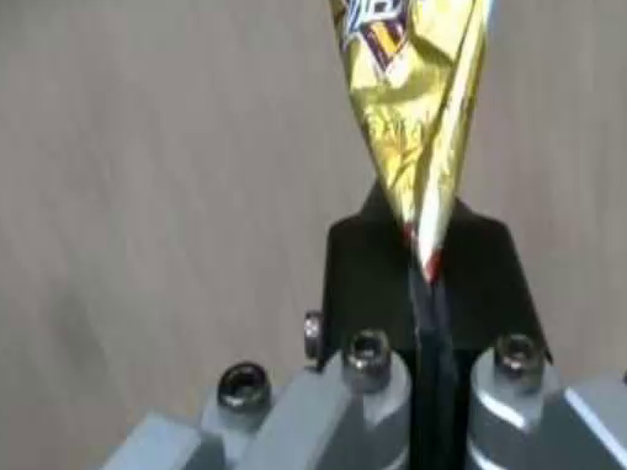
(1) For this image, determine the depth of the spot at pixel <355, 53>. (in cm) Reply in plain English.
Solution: The image puts the spot at pixel <355, 53> at a depth of 11.9 cm.
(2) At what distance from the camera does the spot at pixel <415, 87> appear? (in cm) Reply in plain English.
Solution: From the viewpoint of this photo, the spot at pixel <415, 87> is 11.4 cm away.
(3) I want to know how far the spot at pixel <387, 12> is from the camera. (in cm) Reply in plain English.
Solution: The camera sees the spot at pixel <387, 12> at a depth of 11.6 cm.
